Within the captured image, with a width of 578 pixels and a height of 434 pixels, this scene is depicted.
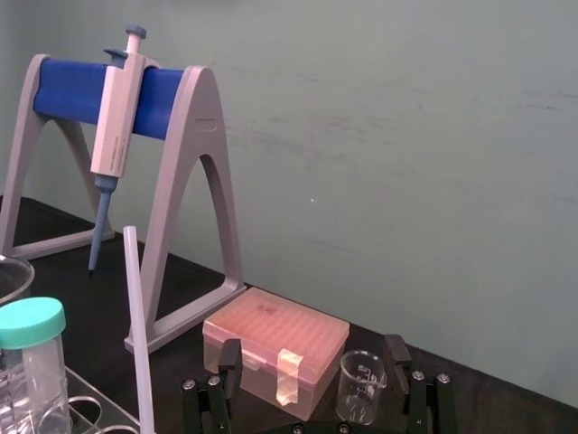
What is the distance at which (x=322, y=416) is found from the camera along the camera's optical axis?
0.30 metres

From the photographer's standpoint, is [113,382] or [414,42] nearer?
[113,382]

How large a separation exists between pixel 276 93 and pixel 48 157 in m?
0.90

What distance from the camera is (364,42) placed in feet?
2.03

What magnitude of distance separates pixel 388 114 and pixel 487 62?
0.16 meters

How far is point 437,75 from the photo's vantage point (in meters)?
0.58

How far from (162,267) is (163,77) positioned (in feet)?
0.60

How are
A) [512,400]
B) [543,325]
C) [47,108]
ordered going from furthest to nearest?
[543,325]
[47,108]
[512,400]

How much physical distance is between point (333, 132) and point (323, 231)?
202mm

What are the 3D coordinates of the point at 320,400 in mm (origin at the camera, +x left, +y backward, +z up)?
(-25, -318, -159)

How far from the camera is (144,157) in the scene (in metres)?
0.94

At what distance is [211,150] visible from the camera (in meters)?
0.36

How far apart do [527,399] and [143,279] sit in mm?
386

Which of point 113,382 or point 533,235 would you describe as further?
point 533,235

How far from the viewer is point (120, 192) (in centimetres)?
101.6

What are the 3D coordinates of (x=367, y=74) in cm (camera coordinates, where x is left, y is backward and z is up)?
(-13.2, -62.9, 26.3)

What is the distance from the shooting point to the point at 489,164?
0.57 meters

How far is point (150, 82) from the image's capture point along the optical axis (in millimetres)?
351

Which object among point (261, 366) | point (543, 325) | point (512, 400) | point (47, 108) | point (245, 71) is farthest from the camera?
point (245, 71)

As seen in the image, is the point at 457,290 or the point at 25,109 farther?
the point at 457,290

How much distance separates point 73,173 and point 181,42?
59.8cm

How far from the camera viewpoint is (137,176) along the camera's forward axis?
0.97m

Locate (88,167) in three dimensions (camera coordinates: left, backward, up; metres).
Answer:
(0.317, -0.547, 0.085)
